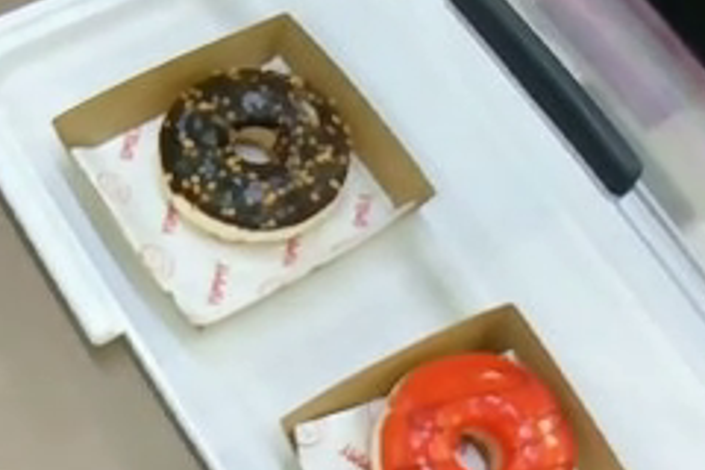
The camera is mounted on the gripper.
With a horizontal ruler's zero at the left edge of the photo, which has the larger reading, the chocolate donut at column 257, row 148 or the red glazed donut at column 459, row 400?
The red glazed donut
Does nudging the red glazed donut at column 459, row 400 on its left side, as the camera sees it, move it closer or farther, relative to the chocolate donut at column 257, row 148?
Farther
